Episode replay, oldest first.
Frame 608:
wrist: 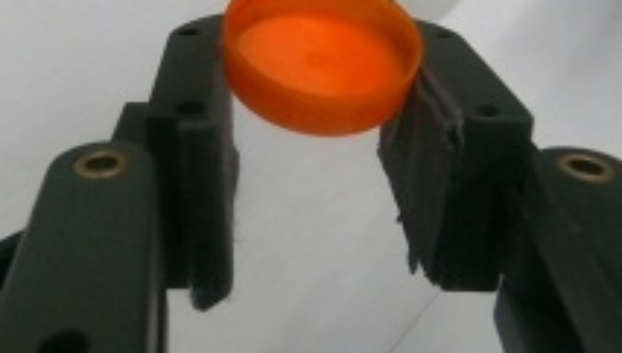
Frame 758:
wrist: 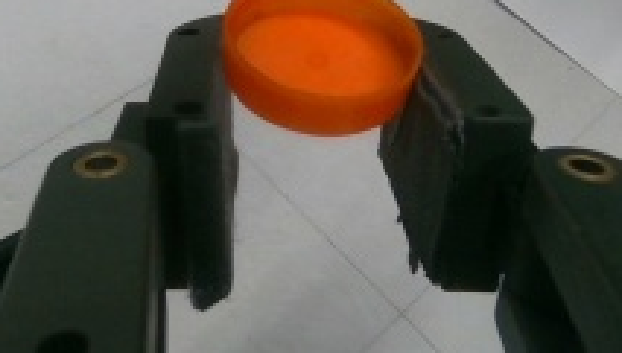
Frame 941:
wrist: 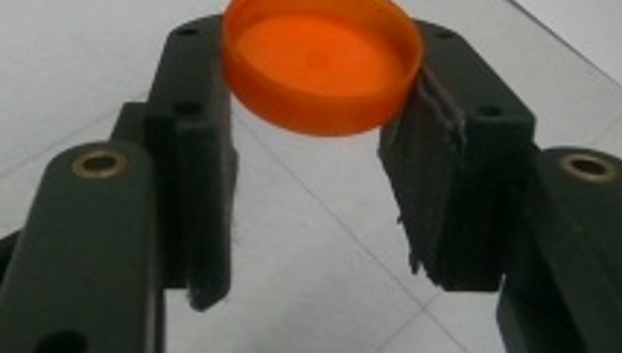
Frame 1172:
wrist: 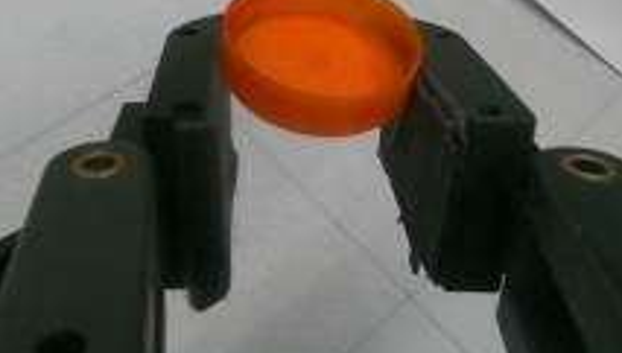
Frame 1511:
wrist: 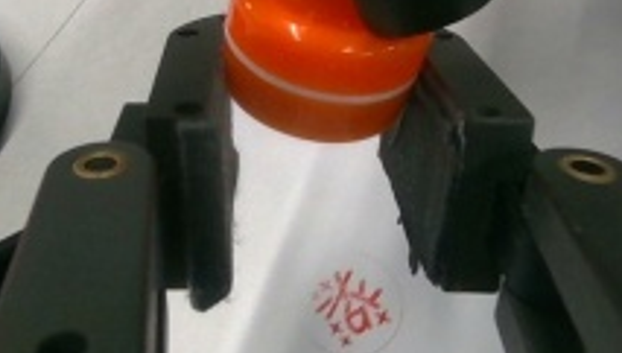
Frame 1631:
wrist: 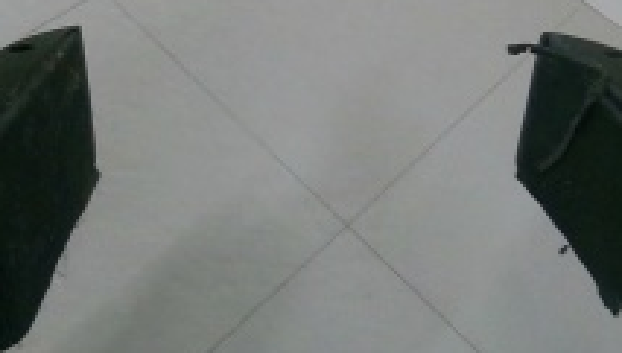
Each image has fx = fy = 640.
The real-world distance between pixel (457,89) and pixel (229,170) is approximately 0.06 m.
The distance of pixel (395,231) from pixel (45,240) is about 0.08 m.
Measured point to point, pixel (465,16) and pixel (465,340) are 0.09 m apart.
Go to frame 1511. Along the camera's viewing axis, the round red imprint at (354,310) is 0.14 m out.
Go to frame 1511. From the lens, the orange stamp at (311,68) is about 0.08 m away.
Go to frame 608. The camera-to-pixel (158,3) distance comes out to 0.22 m.
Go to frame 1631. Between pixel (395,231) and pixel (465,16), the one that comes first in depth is pixel (395,231).
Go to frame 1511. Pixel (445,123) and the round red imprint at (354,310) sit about 0.07 m from each other.
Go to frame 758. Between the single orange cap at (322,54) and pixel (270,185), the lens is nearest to the single orange cap at (322,54).
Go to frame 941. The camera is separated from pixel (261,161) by 0.17 m.
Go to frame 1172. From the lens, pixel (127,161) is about 0.07 m away.
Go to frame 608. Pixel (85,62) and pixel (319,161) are 0.08 m apart.
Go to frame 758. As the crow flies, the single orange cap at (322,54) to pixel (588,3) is 0.15 m.
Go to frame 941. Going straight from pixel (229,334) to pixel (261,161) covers 0.05 m.
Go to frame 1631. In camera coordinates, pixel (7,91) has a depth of 0.08 m.
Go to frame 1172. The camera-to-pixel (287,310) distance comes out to 0.15 m.
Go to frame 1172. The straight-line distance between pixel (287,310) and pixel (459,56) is 0.08 m.
